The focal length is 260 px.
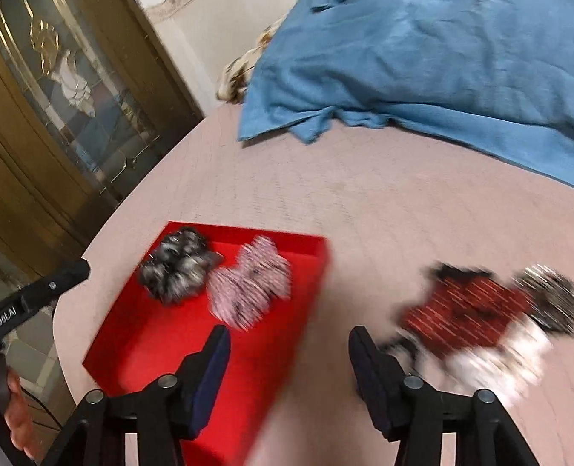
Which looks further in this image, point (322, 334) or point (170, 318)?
point (170, 318)

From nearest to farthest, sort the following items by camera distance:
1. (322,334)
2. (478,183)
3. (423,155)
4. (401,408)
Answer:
(401,408) → (322,334) → (478,183) → (423,155)

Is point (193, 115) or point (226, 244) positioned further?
point (193, 115)

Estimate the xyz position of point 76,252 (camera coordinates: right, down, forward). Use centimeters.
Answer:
(-78.2, 4.6, 74.0)

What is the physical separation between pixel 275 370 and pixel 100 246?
511mm

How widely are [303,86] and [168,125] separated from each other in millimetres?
782

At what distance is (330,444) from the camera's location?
0.144 metres

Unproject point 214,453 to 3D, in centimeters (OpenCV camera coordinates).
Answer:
(-6.2, 18.2, 15.4)

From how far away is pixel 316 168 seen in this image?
1.232ft

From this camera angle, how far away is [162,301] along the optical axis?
25.7 centimetres

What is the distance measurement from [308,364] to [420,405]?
0.507 feet

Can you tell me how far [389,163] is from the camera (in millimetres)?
336

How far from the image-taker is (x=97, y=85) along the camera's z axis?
2.201 ft

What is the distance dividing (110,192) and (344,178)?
90.9 centimetres

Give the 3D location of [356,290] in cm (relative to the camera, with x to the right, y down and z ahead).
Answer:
(6.4, 5.1, 22.9)

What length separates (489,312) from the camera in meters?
0.132

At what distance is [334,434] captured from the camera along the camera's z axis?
14.9cm

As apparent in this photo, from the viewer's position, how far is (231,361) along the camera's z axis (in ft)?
0.698

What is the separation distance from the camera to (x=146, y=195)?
54.2 cm

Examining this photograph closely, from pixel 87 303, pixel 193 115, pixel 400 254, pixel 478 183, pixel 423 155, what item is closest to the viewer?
pixel 400 254

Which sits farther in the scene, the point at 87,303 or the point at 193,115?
the point at 193,115

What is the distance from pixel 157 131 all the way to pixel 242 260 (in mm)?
977

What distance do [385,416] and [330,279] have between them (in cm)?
18.9
